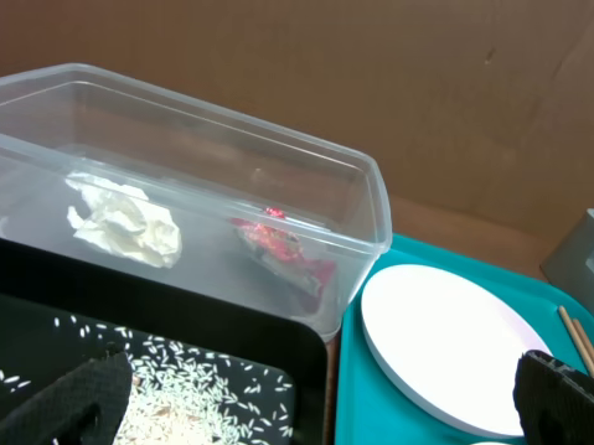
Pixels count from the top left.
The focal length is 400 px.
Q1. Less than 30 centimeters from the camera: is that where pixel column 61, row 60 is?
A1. No

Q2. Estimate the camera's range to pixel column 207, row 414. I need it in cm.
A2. 24.7

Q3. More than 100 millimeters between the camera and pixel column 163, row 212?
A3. Yes

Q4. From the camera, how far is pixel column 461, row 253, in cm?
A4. 52.6

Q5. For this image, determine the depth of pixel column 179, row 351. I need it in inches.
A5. 11.1

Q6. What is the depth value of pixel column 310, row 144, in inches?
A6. 16.3

